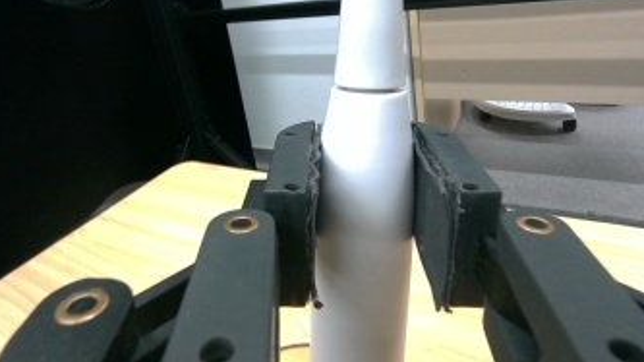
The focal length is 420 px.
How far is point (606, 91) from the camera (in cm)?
112.6
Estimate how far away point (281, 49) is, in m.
1.488
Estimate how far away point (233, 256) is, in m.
0.063
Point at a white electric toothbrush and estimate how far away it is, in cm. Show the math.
Position in the image: (364, 204)
Edge pixels: (324, 129), (411, 134)
Apparent size = √((411 − 324)² + (134 − 129)²) = 87 px
Real size ≈ 2.0 cm
Depth = focal length × real size / apparent size = 420 × 2.0 / 87 = 9.7 cm
